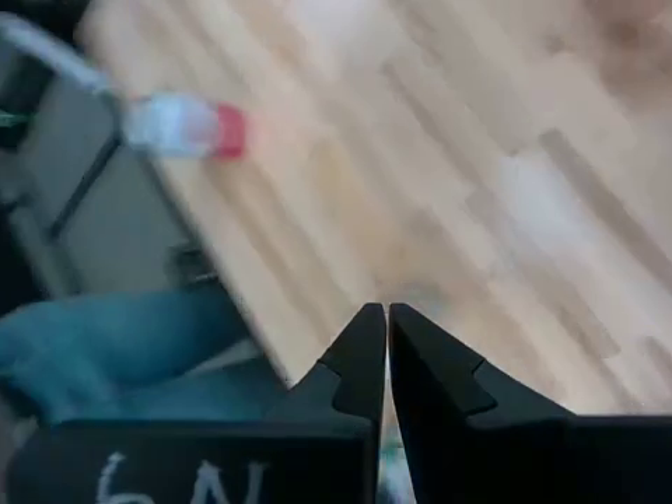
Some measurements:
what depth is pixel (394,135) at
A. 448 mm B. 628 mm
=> A. 448 mm
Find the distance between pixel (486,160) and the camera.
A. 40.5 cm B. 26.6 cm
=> A. 40.5 cm
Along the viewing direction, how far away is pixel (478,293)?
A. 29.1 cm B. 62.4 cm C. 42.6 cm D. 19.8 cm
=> C. 42.6 cm
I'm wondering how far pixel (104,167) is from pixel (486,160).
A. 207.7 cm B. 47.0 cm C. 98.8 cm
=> A. 207.7 cm
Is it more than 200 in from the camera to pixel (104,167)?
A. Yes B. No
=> B. No
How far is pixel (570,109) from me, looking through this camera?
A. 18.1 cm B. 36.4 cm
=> B. 36.4 cm
